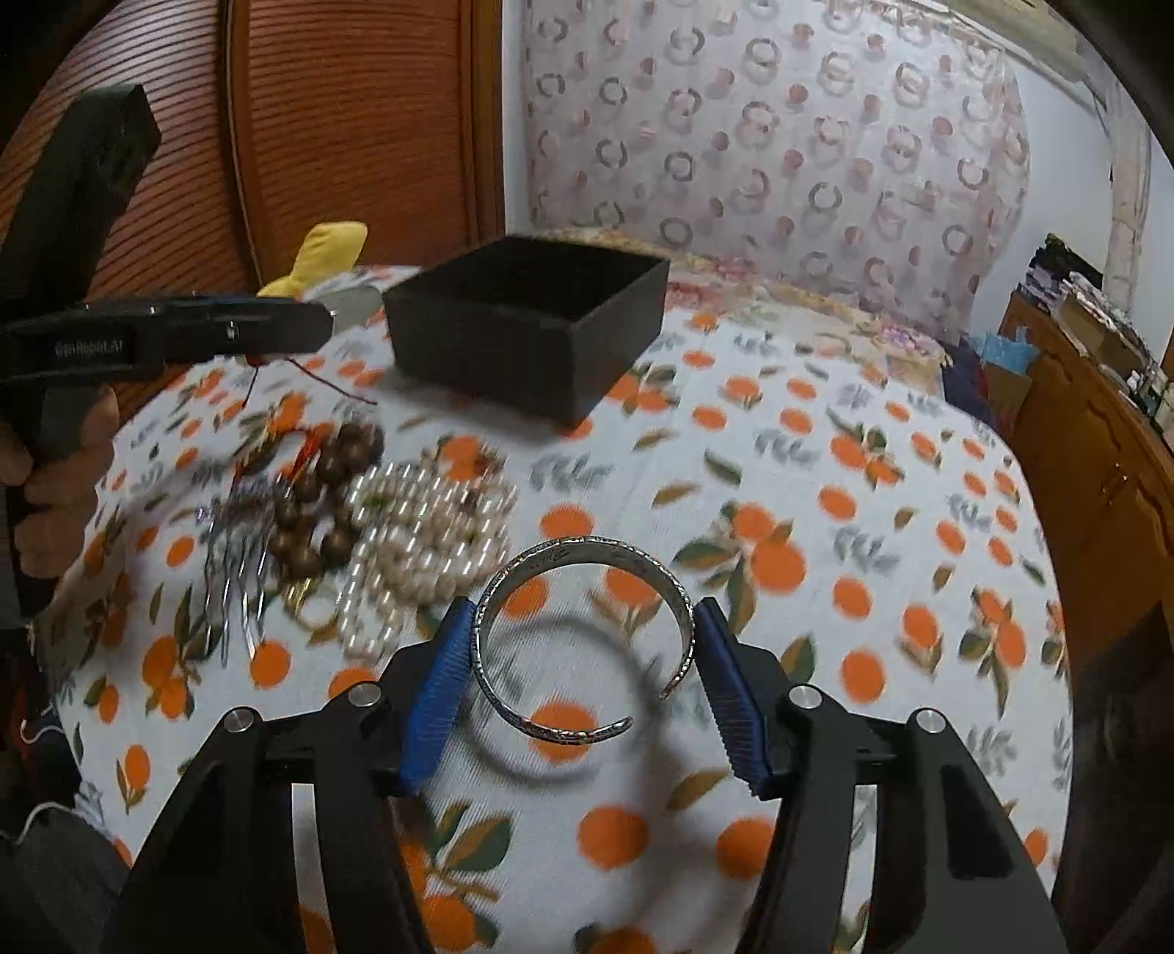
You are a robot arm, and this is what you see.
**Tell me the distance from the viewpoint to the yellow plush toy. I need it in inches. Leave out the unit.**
20.1

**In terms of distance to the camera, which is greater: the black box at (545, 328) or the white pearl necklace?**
black box

